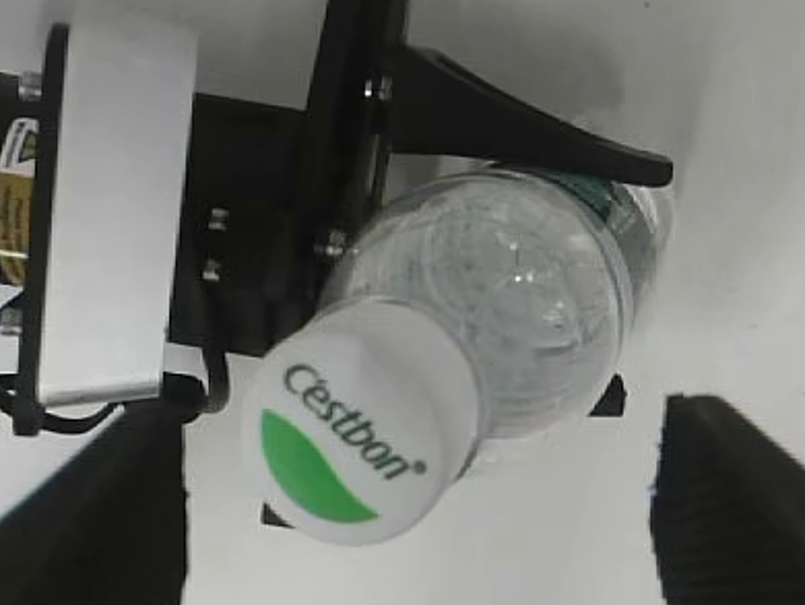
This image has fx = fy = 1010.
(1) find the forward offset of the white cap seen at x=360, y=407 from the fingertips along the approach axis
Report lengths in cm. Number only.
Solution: 2.6
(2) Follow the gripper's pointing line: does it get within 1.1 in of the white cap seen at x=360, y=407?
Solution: yes
